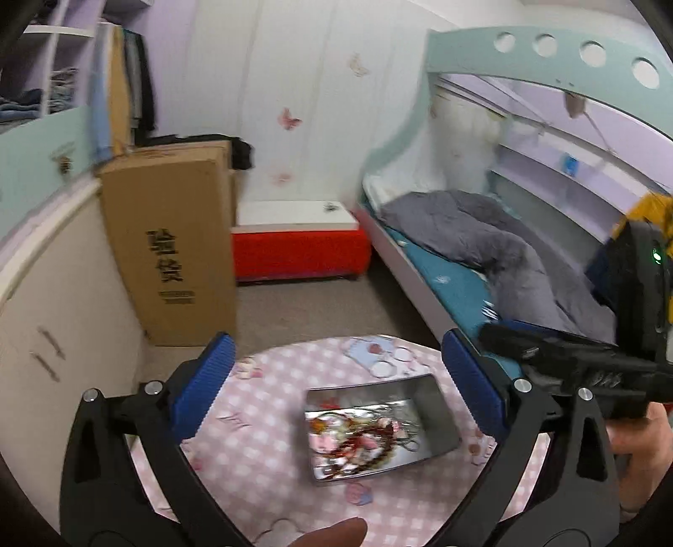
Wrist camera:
Estimate the distance that separates the tin at (442, 417) and pixel (380, 477).
A: 94 mm B: 161 mm
Answer: A
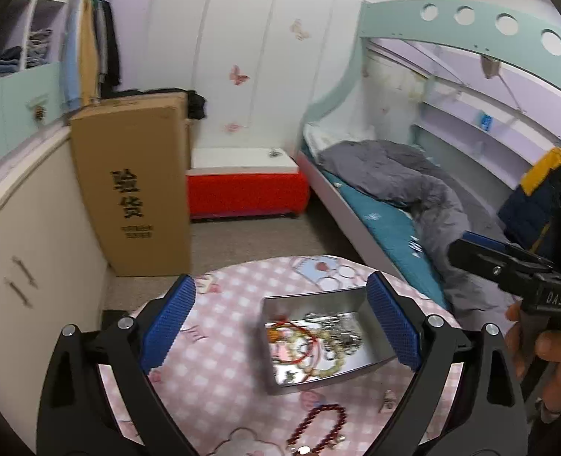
Estimate the distance that separates the round pink checked table at (220, 369) and the red bench at (246, 191).
A: 1159 mm B: 2056 mm
Answer: A
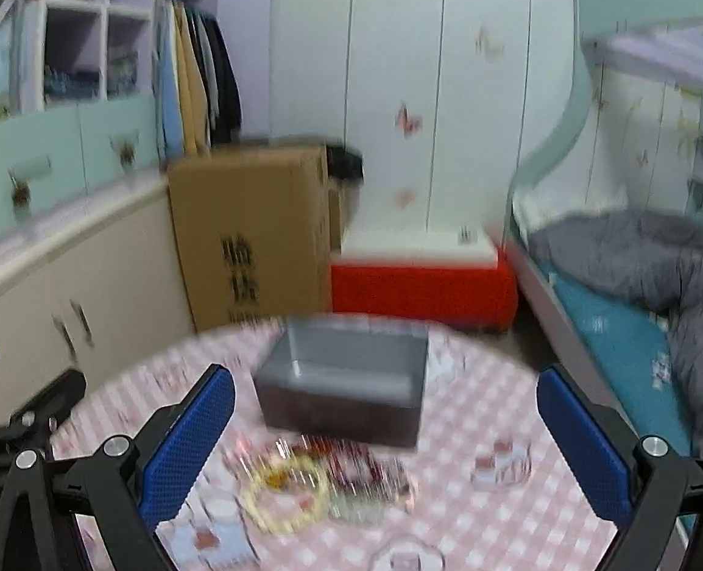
Estimate the distance that separates the red bench at (423, 286) and the pink checked cloth at (484, 542).
A: 1260 mm B: 590 mm C: 2692 mm D: 276 mm
Answer: A
